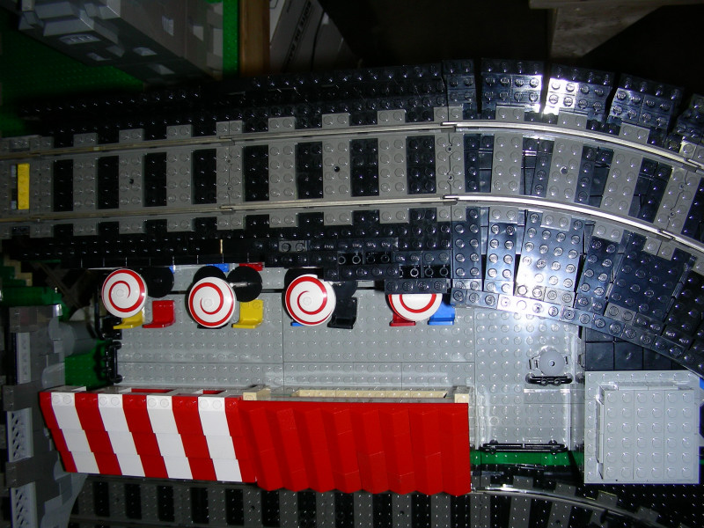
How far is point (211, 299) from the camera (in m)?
0.482
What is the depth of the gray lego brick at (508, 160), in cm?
42.3
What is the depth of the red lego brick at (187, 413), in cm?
44.3
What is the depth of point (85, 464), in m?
0.472
